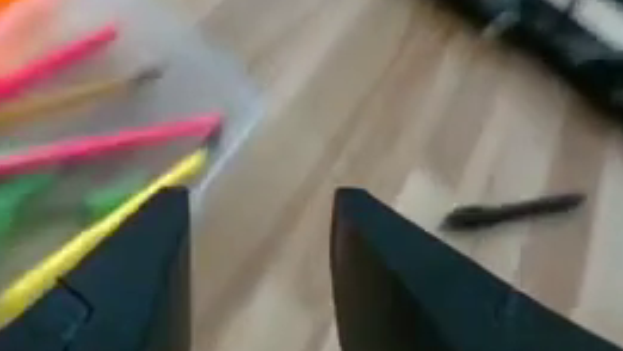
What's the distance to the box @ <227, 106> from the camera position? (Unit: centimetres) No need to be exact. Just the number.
43

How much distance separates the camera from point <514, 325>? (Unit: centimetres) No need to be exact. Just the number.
7

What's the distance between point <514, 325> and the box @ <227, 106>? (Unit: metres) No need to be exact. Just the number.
0.37

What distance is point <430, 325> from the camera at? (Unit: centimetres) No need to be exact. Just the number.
7

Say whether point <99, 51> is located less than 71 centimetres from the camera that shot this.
Yes

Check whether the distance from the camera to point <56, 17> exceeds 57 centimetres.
No

